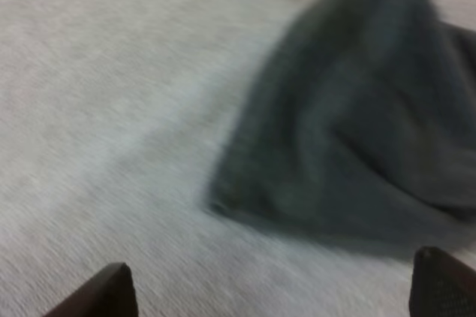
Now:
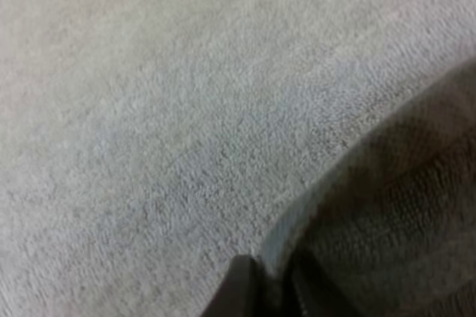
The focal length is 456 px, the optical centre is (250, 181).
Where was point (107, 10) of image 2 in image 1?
out of view
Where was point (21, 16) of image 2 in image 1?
out of view
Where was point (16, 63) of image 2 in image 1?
out of view
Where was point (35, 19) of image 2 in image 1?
out of view
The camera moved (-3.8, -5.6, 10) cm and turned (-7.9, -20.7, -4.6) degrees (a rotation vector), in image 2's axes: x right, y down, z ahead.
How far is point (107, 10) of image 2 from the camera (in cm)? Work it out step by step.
Same point in image 1: out of view, so can't triangulate
Depth by eye: about 25.9 cm
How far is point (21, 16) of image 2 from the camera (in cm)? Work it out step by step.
Same point in image 1: out of view, so can't triangulate
Depth by eye: about 27.2 cm
